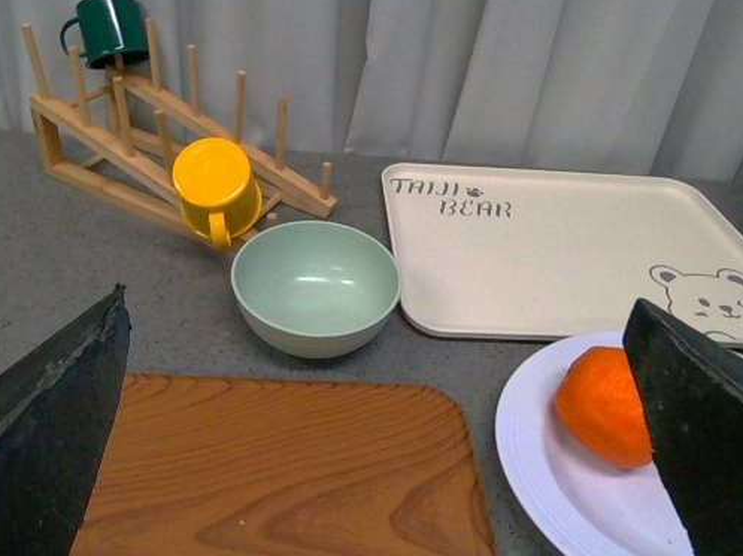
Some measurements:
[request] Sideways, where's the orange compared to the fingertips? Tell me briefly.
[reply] Approximately 17.2cm right.
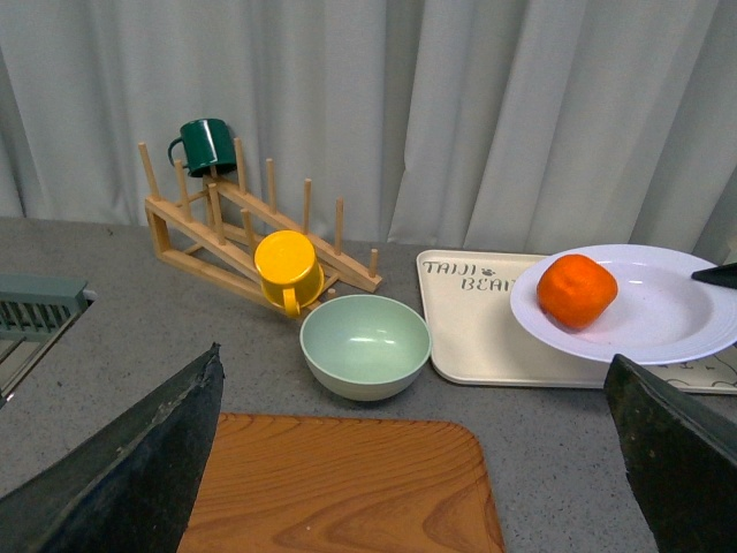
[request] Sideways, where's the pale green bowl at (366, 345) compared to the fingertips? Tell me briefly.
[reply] Approximately 1.1cm left.
